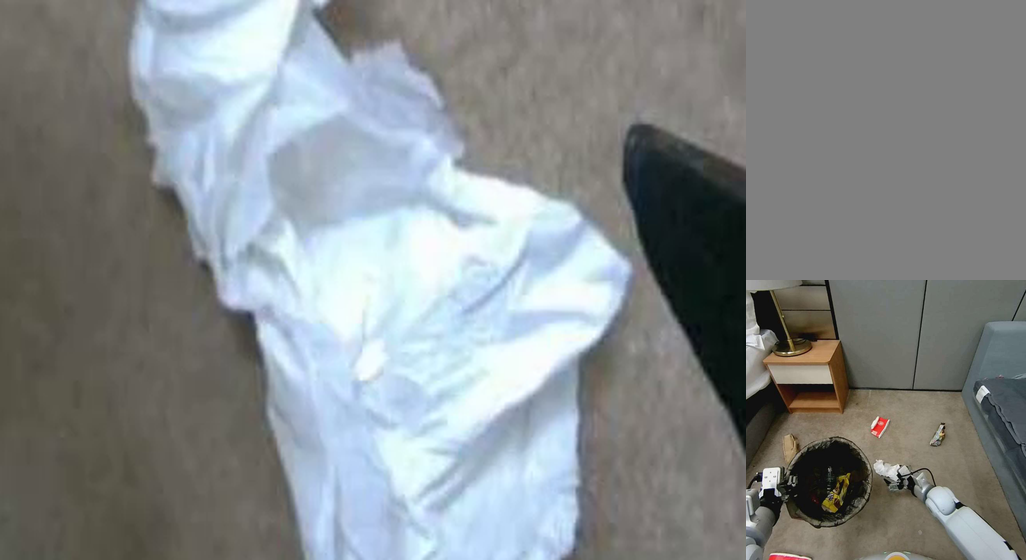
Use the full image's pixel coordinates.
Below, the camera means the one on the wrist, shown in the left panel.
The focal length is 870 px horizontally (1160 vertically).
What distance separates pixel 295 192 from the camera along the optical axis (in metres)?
0.20

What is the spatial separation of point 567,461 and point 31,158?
0.14 metres

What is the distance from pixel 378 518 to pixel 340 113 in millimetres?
67

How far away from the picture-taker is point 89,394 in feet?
0.63

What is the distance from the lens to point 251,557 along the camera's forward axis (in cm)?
18.9

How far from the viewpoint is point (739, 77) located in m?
0.24

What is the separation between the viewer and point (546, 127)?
0.752 feet

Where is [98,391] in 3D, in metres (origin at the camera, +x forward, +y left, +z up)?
(0.194, 0.063, -0.020)

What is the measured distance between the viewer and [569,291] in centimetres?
19.8

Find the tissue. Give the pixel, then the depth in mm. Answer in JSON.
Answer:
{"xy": [371, 326], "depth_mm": 190}

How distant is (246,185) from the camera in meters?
0.20

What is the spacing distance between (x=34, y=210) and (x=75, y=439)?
45 millimetres

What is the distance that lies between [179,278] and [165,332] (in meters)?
0.01

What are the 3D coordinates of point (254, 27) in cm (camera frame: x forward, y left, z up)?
(20.5, 2.9, 4.5)

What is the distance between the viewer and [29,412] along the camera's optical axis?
18.9 cm
